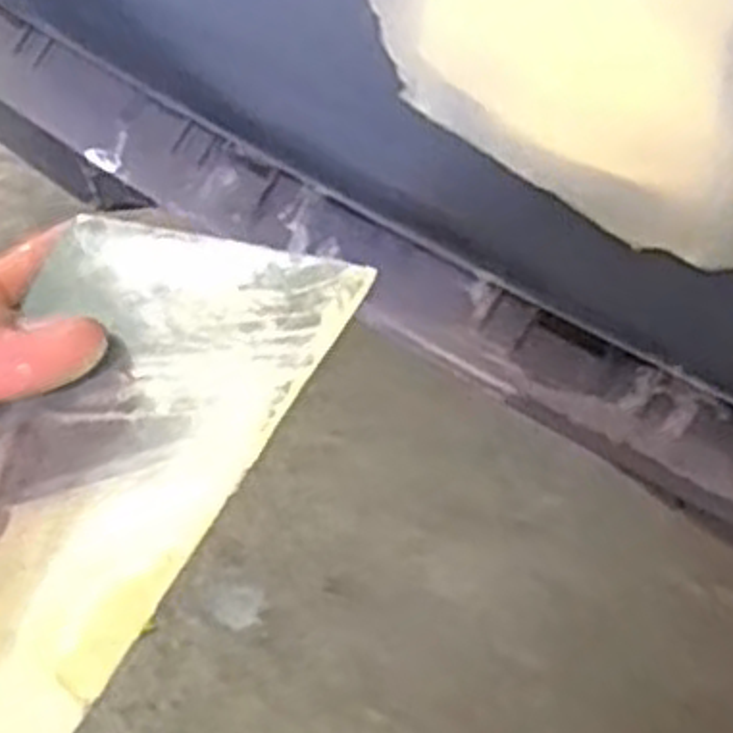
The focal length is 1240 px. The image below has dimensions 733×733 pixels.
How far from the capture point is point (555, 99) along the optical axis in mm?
320

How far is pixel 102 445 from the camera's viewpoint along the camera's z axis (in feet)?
0.797

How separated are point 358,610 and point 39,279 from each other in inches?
29.99

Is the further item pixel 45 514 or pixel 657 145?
pixel 657 145

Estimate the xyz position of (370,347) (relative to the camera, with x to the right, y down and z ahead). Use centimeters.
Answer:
(0.3, -1.9, 118.6)

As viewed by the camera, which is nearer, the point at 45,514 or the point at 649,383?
the point at 45,514

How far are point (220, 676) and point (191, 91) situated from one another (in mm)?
638

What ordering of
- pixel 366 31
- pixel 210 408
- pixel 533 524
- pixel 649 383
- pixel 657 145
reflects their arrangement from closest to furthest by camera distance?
pixel 210 408 → pixel 657 145 → pixel 366 31 → pixel 649 383 → pixel 533 524

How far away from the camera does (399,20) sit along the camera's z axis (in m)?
0.333

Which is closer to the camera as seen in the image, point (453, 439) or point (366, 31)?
point (366, 31)

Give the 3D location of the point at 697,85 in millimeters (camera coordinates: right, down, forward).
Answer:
(77, -66, 293)

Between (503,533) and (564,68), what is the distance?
2.565 ft

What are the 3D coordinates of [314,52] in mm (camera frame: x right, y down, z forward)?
(-15, -92, 361)

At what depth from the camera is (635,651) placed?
1.002 m

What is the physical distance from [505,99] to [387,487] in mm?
780

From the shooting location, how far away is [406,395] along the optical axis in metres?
1.169

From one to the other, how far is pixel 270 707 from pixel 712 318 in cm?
68.7

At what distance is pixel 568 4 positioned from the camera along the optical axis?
0.991 feet

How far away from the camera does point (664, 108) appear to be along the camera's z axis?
0.991ft

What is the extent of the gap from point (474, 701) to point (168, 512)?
2.580 feet

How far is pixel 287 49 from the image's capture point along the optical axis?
14.57 inches

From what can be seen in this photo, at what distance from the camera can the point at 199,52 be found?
40.3 centimetres

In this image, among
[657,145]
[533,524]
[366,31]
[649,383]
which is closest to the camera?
[657,145]
